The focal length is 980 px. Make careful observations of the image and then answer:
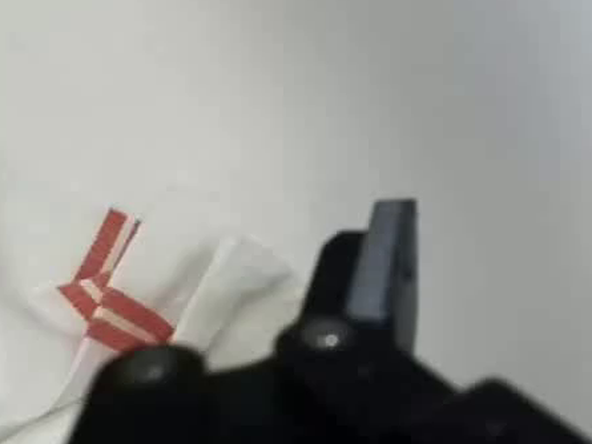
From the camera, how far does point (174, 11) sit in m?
0.511

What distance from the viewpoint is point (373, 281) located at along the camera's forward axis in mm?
131

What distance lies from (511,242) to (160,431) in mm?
432

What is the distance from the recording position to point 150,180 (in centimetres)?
52.2

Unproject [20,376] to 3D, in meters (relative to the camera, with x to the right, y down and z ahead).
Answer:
(-0.125, 0.071, 0.505)

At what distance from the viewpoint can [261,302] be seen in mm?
523

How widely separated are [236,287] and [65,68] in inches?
5.47

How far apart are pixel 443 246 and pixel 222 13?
0.546 ft

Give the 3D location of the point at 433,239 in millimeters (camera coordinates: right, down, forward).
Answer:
(72, 10, 518)

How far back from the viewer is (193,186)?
1.710 feet

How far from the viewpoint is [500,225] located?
0.515 m

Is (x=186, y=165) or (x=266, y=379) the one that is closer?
(x=266, y=379)

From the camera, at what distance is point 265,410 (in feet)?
0.378

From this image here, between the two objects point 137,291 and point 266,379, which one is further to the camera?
point 137,291

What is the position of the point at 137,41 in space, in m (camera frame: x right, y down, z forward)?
(-0.078, -0.092, 0.514)

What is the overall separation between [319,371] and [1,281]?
1.443 feet

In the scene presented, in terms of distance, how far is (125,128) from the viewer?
0.520 metres

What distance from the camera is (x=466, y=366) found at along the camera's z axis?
526 millimetres

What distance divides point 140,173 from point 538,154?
8.08 inches
